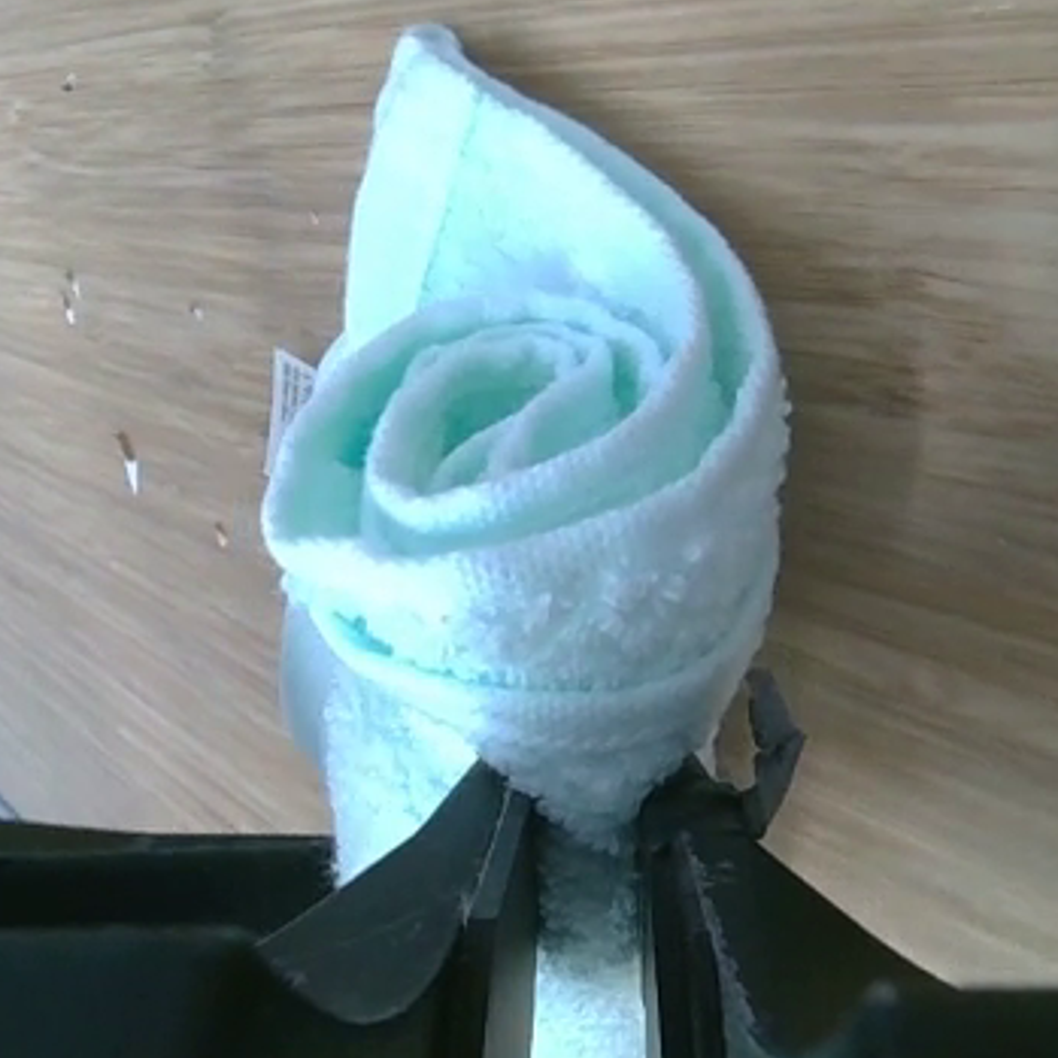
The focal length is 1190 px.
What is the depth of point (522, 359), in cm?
14.2
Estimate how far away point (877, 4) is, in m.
0.12
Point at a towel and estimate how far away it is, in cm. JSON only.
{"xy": [604, 471], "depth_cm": 11.6}
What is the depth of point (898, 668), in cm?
14.4
